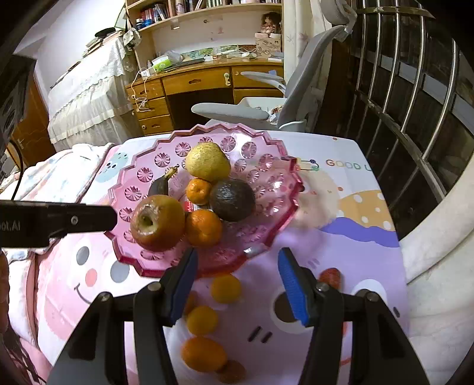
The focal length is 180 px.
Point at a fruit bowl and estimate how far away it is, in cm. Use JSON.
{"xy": [260, 160], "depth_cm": 27.6}
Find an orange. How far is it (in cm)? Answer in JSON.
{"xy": [203, 227], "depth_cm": 19.6}
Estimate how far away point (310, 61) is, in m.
0.323
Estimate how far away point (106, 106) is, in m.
1.007
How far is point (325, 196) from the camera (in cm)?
27.4
